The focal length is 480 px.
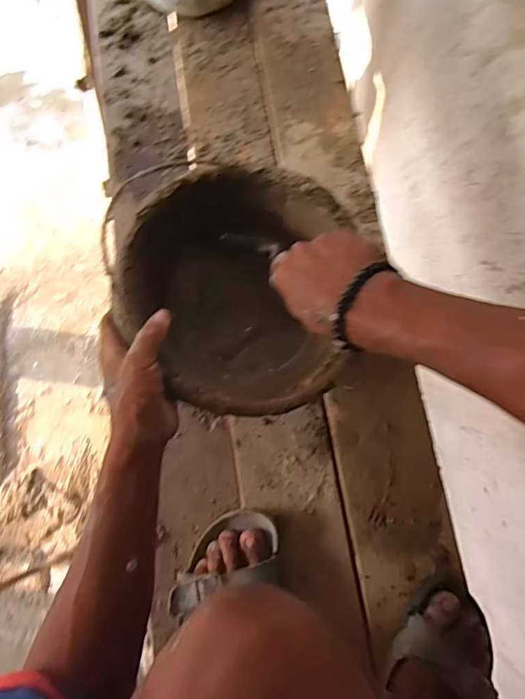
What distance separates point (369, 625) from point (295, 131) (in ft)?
2.002

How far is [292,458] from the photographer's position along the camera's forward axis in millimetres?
601

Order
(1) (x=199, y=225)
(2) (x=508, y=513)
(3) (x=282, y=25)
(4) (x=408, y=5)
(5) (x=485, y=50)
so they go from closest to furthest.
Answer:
(1) (x=199, y=225) < (3) (x=282, y=25) < (5) (x=485, y=50) < (4) (x=408, y=5) < (2) (x=508, y=513)

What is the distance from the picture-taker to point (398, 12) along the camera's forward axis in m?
1.037

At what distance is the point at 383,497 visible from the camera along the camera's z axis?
0.594 meters

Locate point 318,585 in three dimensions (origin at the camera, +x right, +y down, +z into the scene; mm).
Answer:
(59, 258, 577)

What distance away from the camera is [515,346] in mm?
265

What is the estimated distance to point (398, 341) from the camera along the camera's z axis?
12.13 inches

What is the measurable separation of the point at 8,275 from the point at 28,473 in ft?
3.538

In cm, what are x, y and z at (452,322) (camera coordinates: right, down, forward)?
(11.0, -1.8, 28.8)

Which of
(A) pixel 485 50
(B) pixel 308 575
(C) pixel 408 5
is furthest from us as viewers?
(C) pixel 408 5

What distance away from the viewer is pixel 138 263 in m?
0.498

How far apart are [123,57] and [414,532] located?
72.9 centimetres

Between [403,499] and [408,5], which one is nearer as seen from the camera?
[403,499]

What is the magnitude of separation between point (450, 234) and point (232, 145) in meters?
0.647

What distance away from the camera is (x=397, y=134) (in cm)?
118.1

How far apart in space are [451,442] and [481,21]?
0.953 meters

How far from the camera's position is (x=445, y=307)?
0.294 meters

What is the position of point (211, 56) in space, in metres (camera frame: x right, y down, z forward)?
(-0.076, -0.431, 0.648)

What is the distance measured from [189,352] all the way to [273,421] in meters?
0.143

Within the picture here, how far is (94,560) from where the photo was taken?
1.279ft

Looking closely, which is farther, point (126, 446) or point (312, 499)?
point (312, 499)

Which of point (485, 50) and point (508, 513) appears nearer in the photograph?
point (485, 50)
